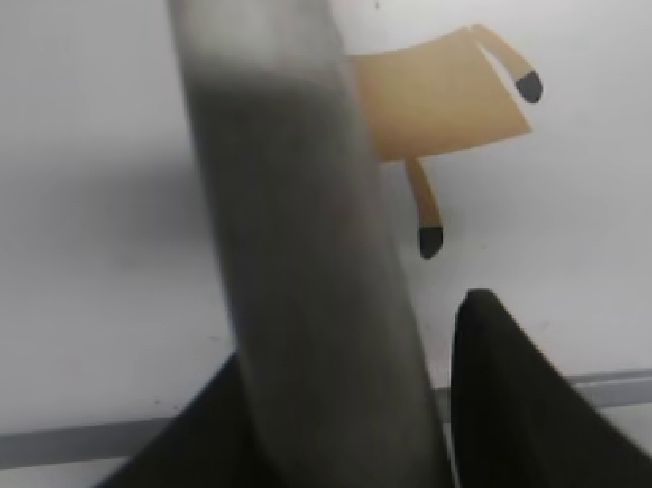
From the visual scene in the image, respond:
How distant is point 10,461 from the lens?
0.19 meters

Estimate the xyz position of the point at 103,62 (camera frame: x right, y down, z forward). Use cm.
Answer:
(-4.6, -3.8, 16.4)

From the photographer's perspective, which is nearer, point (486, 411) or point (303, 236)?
point (303, 236)

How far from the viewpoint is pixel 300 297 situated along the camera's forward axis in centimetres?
7.5

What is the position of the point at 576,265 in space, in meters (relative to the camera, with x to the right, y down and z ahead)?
(0.054, 0.005, 0.166)

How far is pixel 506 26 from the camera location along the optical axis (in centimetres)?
15.4

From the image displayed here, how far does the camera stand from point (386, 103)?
0.525 ft

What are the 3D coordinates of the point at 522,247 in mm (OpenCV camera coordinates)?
(43, 1, 166)

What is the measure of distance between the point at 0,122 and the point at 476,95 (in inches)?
3.93

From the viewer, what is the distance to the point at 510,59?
15.5cm

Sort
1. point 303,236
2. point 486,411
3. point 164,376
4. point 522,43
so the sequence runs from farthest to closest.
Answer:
1. point 164,376
2. point 522,43
3. point 486,411
4. point 303,236

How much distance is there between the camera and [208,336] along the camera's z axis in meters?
0.18

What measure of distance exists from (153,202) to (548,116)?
8.6 centimetres

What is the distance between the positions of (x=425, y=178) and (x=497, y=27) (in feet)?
0.11

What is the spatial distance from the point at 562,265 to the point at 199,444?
4.21 inches

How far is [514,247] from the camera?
166 mm

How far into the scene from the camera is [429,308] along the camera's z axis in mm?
171

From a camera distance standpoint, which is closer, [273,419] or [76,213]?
[273,419]

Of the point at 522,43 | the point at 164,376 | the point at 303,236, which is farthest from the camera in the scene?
the point at 164,376

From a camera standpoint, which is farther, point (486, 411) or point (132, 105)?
point (132, 105)

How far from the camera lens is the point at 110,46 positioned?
0.16 meters

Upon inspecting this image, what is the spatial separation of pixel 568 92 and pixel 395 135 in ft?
0.12

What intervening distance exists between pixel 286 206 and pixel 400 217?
0.311ft
